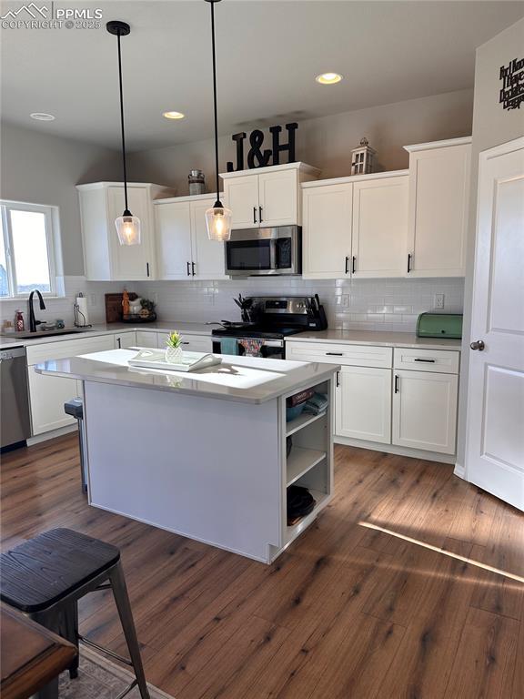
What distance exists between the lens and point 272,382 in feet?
7.52

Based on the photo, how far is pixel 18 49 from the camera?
2.84 meters

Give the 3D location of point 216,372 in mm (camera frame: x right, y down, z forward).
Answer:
(-246, 124, 2561)

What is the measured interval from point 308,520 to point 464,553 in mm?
803

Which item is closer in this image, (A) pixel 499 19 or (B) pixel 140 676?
(B) pixel 140 676

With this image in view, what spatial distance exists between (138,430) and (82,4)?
2.24 meters

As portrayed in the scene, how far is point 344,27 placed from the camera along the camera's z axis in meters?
2.70

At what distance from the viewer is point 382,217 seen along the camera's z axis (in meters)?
3.77

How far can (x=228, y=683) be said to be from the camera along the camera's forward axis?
1.68 meters

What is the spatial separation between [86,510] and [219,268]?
261 cm

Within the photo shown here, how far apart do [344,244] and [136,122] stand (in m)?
2.21

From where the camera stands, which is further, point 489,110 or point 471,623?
point 489,110

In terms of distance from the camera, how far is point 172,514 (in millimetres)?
2639

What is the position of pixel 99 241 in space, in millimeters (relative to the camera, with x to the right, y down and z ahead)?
(-1676, -1113, 4930)

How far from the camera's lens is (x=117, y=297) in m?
5.52

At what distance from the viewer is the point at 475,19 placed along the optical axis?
8.61 ft

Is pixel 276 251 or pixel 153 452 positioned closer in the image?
pixel 153 452

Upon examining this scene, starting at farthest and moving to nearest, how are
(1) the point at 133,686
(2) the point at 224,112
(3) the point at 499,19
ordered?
(2) the point at 224,112, (3) the point at 499,19, (1) the point at 133,686

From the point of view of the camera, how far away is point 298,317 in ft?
14.6

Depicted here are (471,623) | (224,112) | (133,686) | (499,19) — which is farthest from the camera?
(224,112)

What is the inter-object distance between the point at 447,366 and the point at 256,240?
77.3 inches

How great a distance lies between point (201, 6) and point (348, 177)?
1774mm

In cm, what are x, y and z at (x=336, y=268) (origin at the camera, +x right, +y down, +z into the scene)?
(63, -68, 403)
